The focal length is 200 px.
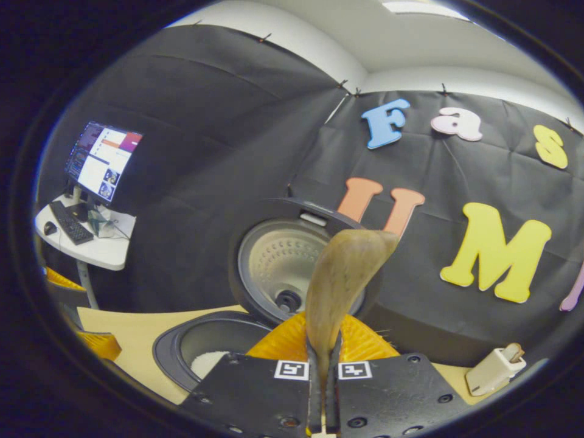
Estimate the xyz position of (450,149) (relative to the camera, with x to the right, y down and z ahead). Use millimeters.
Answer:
(454, -252, 424)

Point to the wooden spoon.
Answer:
[341, 280]

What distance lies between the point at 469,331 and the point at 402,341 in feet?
0.756

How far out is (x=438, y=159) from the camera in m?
0.444

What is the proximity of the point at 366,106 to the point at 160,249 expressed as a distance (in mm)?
1041

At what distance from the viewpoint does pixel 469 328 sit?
12.50 inches

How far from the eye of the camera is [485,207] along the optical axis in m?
0.344

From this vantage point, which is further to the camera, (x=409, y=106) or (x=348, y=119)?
(x=348, y=119)

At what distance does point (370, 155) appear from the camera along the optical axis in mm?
563

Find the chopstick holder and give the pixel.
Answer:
(496, 370)

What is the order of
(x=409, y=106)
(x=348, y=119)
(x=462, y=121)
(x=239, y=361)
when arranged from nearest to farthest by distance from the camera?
(x=239, y=361) → (x=462, y=121) → (x=409, y=106) → (x=348, y=119)

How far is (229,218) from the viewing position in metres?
0.702

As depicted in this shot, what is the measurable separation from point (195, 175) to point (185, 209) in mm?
154

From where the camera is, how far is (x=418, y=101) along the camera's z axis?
48.9 centimetres

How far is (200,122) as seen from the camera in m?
0.708

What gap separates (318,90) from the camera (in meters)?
0.673

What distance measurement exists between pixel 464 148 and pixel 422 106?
0.770 feet

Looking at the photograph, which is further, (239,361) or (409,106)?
(409,106)

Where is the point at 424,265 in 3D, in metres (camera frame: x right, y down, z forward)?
(0.350, 0.134, 0.435)
